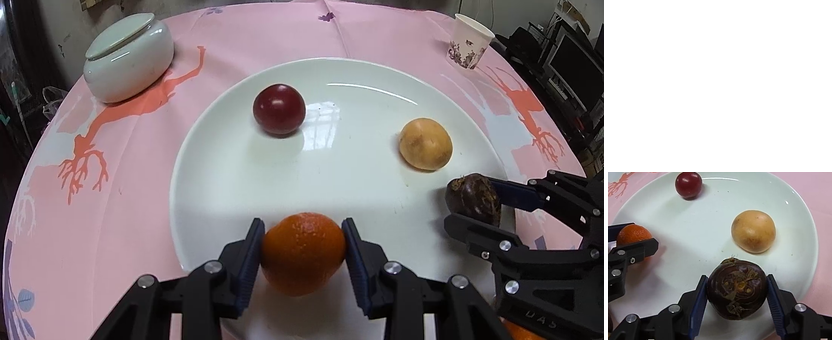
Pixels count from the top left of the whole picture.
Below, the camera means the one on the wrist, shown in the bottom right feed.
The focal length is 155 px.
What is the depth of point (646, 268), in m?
0.154
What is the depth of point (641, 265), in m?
0.155
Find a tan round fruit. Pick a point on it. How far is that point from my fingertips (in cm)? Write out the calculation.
Where the fingertips would meet: pixel (739, 282), depth ≈ 12.9 cm
Tan round fruit: pixel (753, 231), depth ≈ 14.4 cm
Forward = object depth - fingertip depth = 14.4 - 12.9 = 1.5 cm
Right of the fingertips ≈ 1.3 cm
Down from the fingertips ≈ -4.5 cm
Straight-line distance = sqrt(forward^2 + right^2 + down^2) = sqrt(1.5^2 + 1.3^2 + (-4.5)^2) = 4.9 cm
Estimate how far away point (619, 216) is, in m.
0.170
